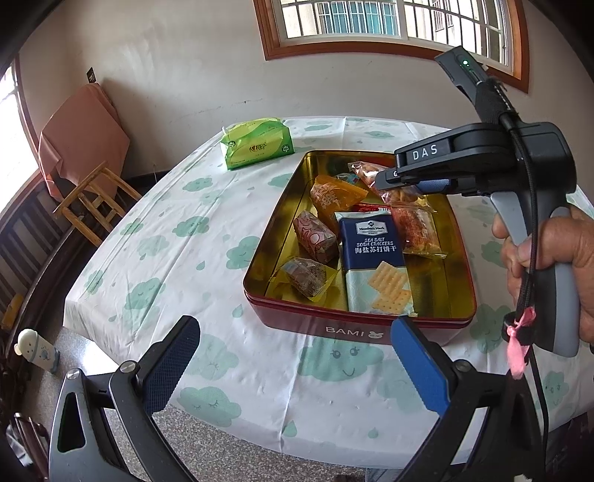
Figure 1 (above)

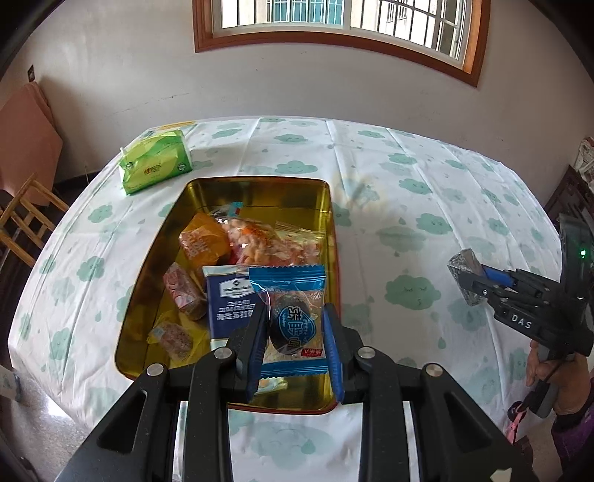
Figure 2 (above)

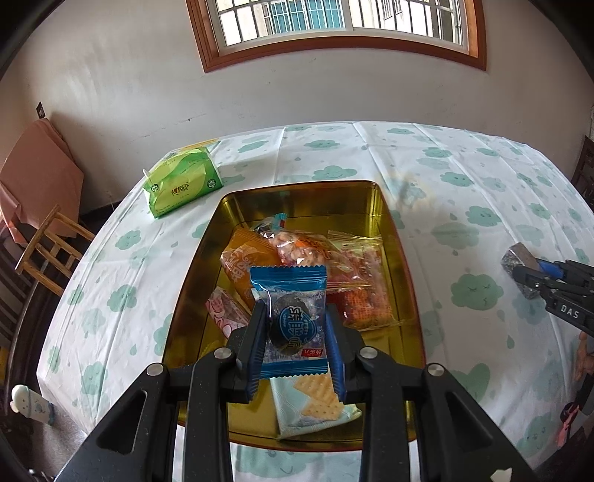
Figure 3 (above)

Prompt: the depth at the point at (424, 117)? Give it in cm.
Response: 94.2

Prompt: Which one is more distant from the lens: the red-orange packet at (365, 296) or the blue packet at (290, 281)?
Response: red-orange packet

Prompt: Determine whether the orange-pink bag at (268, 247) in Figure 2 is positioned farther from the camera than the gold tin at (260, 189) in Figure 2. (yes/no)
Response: no

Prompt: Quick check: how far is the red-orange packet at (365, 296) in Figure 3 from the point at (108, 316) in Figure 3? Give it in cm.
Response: 31.6

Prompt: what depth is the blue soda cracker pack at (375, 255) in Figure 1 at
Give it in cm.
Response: 19.5

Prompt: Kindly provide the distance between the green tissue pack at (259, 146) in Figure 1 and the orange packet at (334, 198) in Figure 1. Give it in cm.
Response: 22.5

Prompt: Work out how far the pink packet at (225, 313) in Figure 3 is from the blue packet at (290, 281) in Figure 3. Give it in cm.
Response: 8.1

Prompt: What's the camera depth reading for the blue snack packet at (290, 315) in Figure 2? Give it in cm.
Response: 11.1

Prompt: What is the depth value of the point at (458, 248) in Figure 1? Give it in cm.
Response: 16.4

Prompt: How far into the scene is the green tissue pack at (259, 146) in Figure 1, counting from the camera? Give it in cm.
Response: 38.8

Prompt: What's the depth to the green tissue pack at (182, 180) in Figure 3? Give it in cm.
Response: 32.6

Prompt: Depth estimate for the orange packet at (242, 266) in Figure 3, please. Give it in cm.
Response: 19.8

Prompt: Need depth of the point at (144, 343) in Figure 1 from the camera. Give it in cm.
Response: 19.2

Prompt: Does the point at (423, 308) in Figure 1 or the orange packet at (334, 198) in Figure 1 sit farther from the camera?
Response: orange packet at (334, 198) in Figure 1

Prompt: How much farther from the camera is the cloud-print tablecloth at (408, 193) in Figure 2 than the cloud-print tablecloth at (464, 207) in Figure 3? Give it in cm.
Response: 8.6

